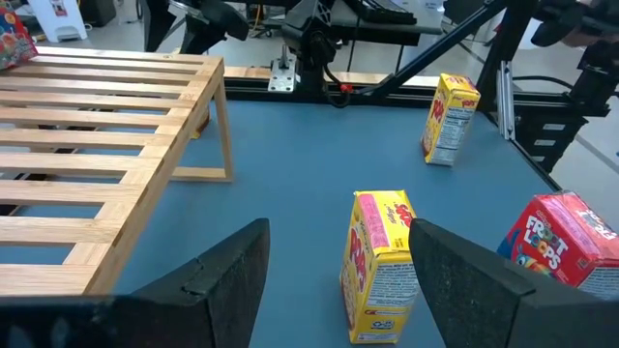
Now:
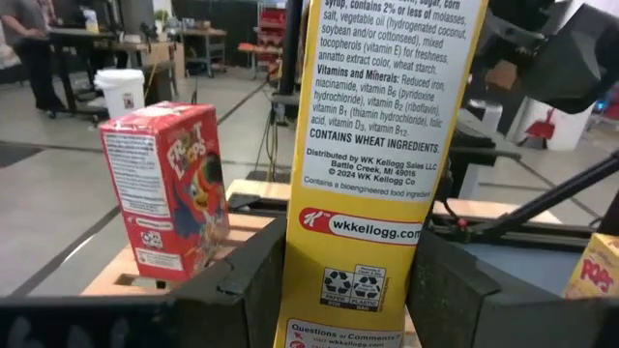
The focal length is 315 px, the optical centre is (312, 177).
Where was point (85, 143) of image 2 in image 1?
hidden
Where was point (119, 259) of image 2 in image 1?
out of view
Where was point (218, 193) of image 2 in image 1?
out of view
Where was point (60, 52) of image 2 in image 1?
out of view
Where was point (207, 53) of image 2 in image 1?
out of view
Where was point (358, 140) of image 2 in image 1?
out of view
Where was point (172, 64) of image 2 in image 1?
out of view
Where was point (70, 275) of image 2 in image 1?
hidden
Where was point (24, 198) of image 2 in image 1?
out of view
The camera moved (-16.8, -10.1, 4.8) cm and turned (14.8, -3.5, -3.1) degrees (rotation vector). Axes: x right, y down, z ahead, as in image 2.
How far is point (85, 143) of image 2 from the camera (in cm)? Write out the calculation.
Match in image 1: hidden, so can't triangulate
Depth by eye ≈ 310.7 cm
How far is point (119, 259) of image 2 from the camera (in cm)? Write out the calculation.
Match in image 1: out of view, so can't triangulate
Depth by eye ≈ 25.5 cm
